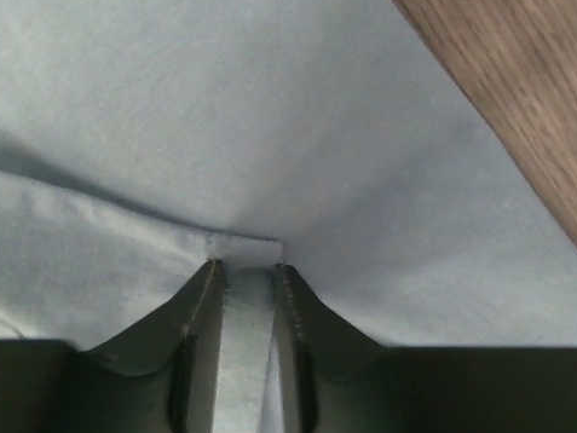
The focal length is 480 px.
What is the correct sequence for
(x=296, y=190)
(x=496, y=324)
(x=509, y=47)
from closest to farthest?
1. (x=509, y=47)
2. (x=296, y=190)
3. (x=496, y=324)

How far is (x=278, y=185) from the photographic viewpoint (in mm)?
142

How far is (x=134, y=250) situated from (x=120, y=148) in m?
0.033

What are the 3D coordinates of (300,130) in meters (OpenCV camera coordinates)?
(0.003, -0.024, 0.133)

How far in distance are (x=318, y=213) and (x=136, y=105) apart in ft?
0.203

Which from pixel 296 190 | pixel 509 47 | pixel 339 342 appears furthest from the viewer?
pixel 296 190

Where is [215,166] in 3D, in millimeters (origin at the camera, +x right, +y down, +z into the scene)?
(-22, -15, 139)

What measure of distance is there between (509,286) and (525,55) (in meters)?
0.072

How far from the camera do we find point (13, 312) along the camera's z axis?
0.520ft

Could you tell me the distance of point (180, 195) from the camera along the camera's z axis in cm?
14.5

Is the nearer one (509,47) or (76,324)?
(509,47)

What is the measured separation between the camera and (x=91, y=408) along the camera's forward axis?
39 millimetres

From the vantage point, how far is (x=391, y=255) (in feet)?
0.497

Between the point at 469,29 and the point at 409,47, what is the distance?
0.015m

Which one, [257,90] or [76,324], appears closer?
[257,90]

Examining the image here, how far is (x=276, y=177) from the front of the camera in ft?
0.461

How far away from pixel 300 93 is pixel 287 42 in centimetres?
1.4

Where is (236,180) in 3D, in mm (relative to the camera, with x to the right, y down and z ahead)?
(-16, -11, 142)

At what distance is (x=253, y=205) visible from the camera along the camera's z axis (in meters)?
0.145

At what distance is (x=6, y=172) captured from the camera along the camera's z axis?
0.454 feet

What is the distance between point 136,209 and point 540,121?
11.8cm

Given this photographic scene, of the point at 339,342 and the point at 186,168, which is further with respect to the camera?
the point at 186,168

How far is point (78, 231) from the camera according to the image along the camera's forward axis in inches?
5.72
